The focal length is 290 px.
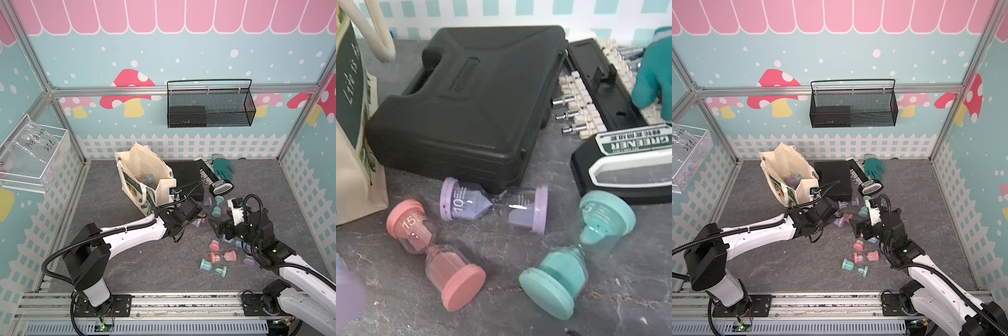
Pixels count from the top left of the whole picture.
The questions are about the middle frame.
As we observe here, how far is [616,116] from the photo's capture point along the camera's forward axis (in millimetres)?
381

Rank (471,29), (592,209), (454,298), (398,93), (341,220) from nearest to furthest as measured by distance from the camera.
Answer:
(454,298) < (592,209) < (341,220) < (471,29) < (398,93)

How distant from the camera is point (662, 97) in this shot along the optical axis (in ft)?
1.230

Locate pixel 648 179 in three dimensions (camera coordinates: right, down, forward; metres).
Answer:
(0.132, 0.012, 0.328)

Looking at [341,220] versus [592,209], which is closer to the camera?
[592,209]

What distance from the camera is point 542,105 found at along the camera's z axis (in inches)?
13.71

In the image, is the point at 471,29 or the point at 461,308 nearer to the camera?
the point at 461,308

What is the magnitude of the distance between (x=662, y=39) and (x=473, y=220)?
32.8 centimetres

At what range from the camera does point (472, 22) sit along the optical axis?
584 mm

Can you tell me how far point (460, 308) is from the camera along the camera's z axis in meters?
0.242

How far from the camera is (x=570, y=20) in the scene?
1.768 feet

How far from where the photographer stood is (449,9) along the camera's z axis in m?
0.578

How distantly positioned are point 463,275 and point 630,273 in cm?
14.2

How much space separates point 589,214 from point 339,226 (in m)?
0.266

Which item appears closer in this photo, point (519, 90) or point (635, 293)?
point (635, 293)

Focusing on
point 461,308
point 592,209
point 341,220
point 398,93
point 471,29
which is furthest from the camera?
point 398,93

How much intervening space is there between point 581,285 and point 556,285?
1.14 inches

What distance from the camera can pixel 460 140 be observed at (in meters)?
0.296

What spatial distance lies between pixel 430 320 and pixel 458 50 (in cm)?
32.5

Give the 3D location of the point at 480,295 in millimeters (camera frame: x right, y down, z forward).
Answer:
(-22, 108, 258)

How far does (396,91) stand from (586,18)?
0.325 m

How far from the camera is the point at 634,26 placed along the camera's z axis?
0.523m

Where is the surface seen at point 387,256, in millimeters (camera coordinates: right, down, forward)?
(-123, 87, 280)
